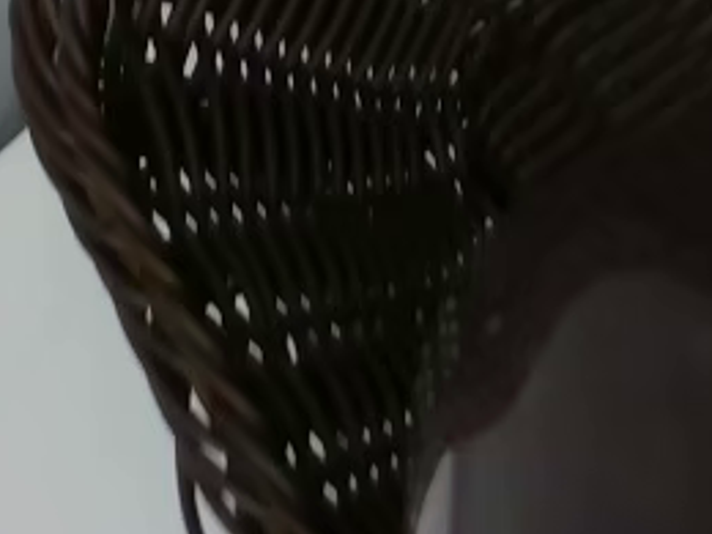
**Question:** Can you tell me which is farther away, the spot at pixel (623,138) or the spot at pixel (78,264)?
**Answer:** Farther: the spot at pixel (78,264)

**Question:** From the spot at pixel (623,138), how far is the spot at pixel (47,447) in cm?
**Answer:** Somewhere around 15.8cm.

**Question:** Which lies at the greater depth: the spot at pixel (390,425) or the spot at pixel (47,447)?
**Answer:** I'd go with the spot at pixel (47,447).

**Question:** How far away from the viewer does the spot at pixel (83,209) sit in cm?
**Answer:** Looks like 25.9cm.

